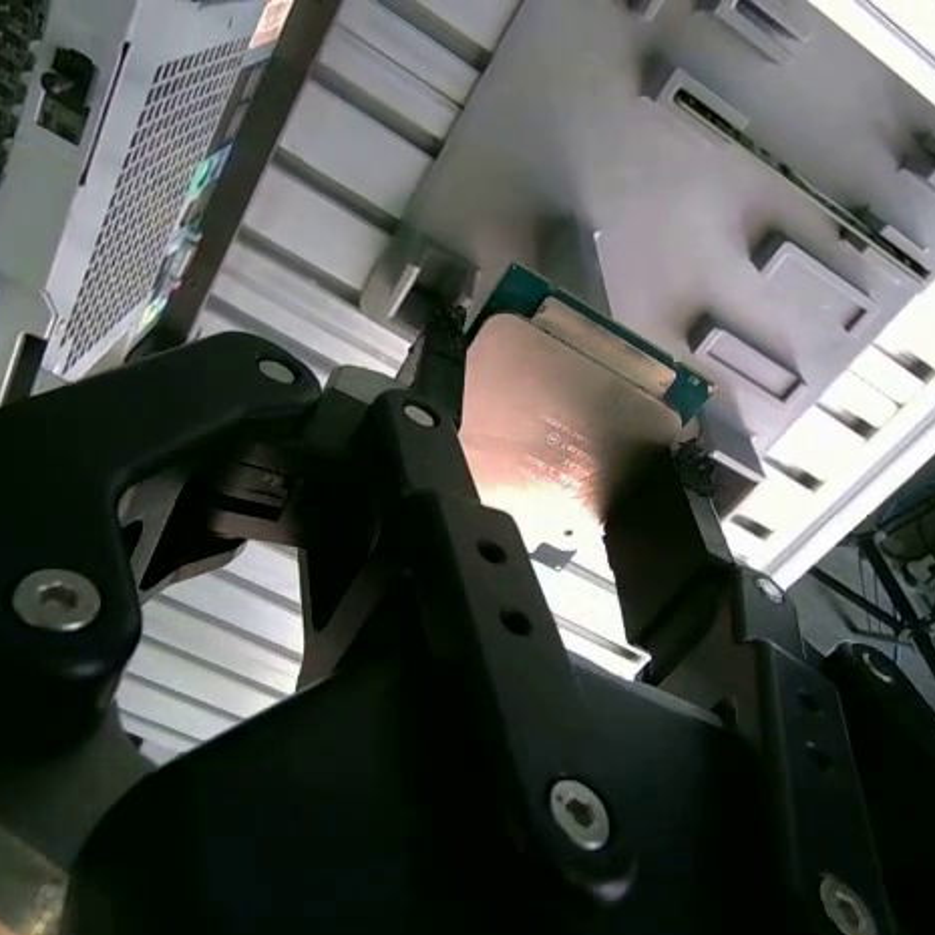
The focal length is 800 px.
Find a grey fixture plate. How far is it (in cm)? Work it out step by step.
Location: (570, 135)
Opposite edges: (489, 67), (907, 301)
Size in pixels = √((907 - 489)² + (301 - 67)²) = 479 px
Physical size ≈ 21.5 cm
Distance = focal length · physical size / size in pixels = 800 · 21.5 / 479 = 35.9 cm
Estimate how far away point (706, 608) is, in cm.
12.3
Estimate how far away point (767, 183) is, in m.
0.342
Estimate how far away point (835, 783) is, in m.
0.081
